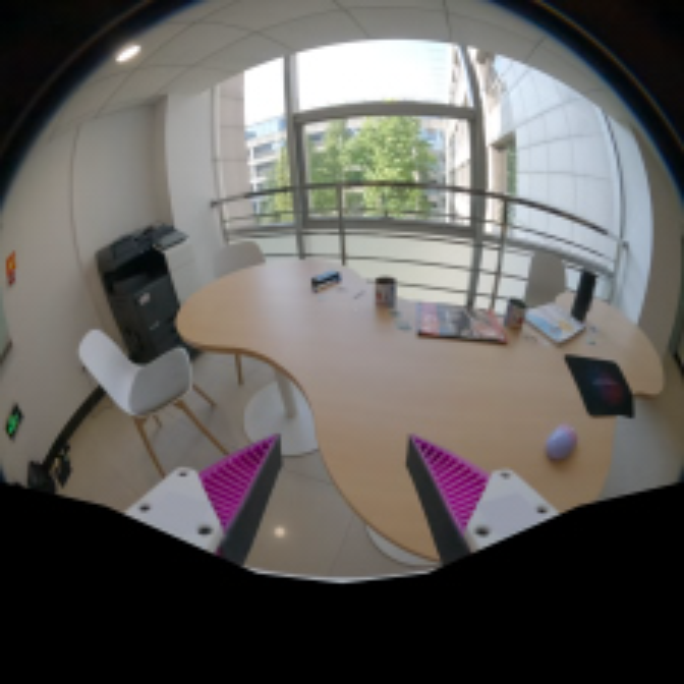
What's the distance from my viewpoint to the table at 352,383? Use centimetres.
58.6
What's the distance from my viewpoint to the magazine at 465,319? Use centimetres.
77.3
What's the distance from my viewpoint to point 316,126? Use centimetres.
168.0
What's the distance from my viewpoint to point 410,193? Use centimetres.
177.6
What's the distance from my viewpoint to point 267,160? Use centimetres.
212.2
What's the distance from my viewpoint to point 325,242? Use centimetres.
222.5
